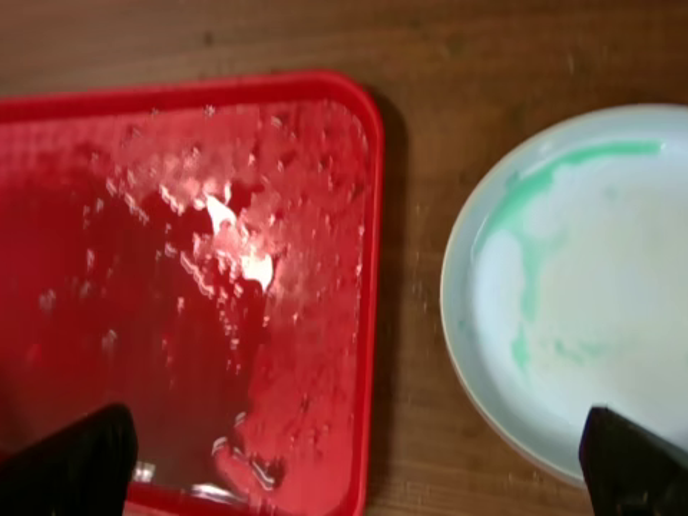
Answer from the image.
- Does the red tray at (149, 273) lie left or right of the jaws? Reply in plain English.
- In this image, the red tray at (149, 273) sits on the gripper's left.
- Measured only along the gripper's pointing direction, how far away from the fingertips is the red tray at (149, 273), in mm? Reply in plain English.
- The approach-axis offset between the TCP and the red tray at (149, 273) is 227 mm.
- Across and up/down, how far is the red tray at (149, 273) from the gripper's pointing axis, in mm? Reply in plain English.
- The in-plane displacement from the gripper axis to the red tray at (149, 273) amounts to 152 mm left and 79 mm down.
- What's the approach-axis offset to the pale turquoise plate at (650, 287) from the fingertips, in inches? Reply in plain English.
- Only counting the approach direction, the pale turquoise plate at (650, 287) is forward of the fingertip plane by 5 in.
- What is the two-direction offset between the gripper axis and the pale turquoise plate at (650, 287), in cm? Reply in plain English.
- To center the pale turquoise plate at (650, 287) on the tool axis, the gripper moves 15 cm right and 4 cm down.
